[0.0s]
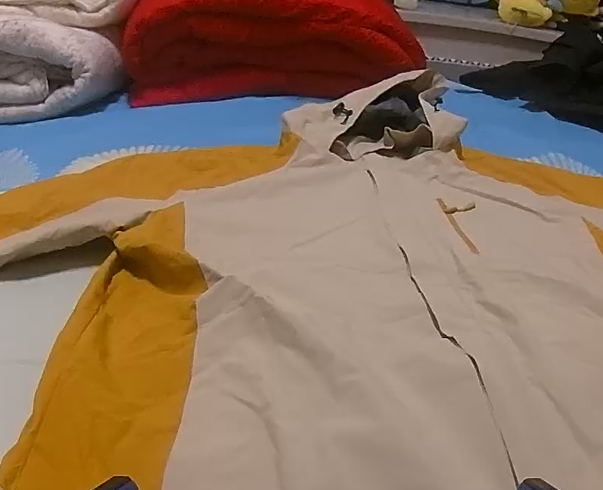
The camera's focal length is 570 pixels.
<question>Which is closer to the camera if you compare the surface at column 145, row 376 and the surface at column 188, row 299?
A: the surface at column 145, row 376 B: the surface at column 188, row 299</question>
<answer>A: the surface at column 145, row 376</answer>
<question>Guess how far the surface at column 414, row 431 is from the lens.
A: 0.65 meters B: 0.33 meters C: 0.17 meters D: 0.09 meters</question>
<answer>B: 0.33 meters</answer>
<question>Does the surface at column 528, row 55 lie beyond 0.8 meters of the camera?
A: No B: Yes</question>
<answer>B: Yes</answer>
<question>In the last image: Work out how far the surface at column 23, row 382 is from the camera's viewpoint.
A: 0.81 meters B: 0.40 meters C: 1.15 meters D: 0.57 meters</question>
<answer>B: 0.40 meters</answer>
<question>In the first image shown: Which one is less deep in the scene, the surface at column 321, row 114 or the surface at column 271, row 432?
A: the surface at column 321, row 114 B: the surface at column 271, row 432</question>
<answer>B: the surface at column 271, row 432</answer>
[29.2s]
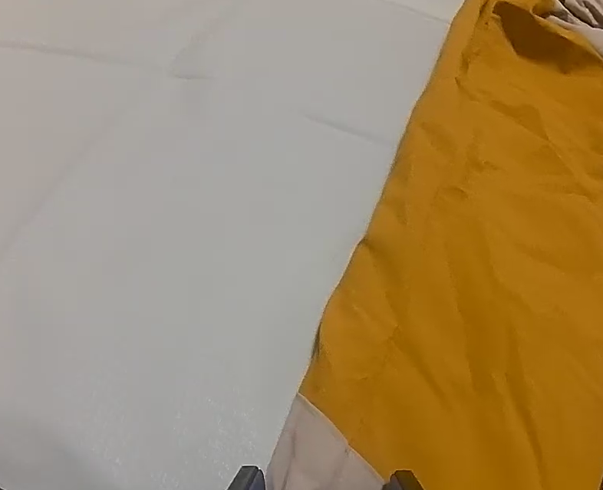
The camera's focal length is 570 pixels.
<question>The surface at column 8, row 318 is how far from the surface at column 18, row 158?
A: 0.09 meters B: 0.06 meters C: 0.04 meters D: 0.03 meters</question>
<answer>A: 0.09 meters</answer>
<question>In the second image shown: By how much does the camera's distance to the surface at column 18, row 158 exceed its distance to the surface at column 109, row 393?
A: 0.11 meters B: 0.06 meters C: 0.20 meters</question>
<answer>B: 0.06 meters</answer>
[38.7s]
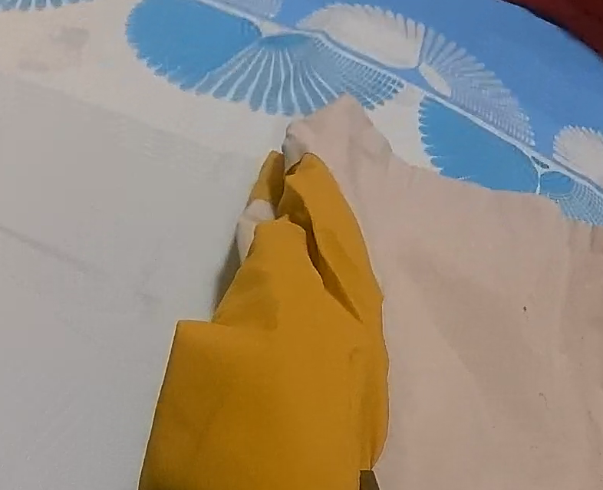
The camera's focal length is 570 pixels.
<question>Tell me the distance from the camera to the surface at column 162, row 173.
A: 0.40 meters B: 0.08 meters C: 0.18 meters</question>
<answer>A: 0.40 meters</answer>
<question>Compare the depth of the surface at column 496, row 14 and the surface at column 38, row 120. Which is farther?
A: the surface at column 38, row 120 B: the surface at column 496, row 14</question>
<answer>B: the surface at column 496, row 14</answer>
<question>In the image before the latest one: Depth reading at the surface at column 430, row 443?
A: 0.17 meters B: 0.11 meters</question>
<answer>A: 0.17 meters</answer>
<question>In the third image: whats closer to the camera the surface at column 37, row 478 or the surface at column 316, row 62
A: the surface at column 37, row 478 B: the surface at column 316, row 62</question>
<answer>A: the surface at column 37, row 478</answer>
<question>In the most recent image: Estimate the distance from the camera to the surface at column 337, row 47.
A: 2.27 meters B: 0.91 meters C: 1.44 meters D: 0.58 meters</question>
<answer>D: 0.58 meters</answer>
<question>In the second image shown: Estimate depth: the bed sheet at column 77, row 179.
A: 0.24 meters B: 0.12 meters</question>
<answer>A: 0.24 meters</answer>
